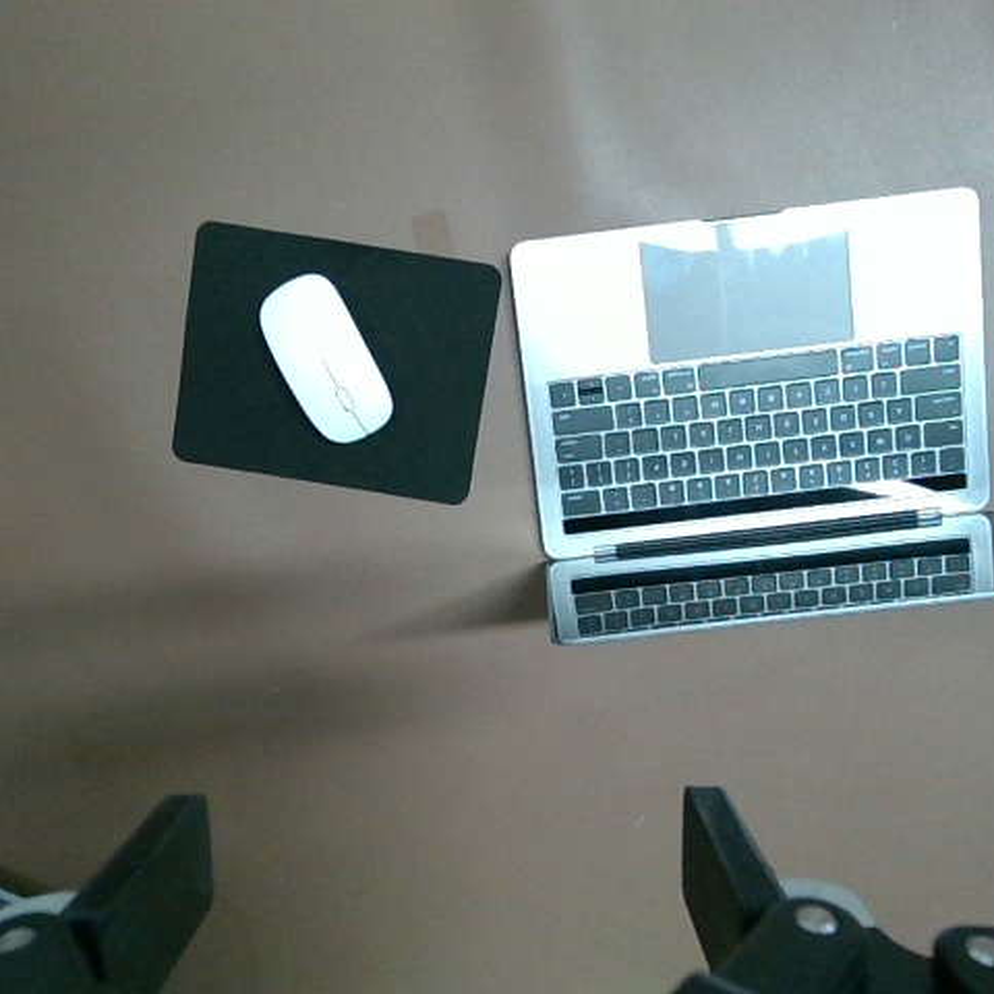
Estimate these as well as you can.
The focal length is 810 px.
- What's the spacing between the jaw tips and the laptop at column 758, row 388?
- 0.431 m
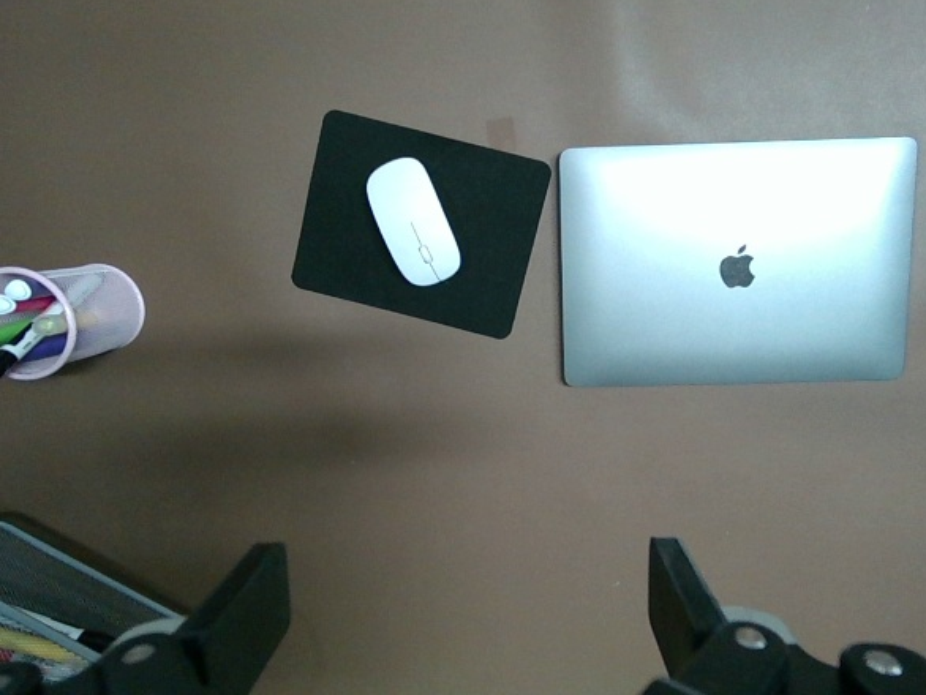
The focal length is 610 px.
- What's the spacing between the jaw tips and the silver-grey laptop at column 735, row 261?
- 0.440 m
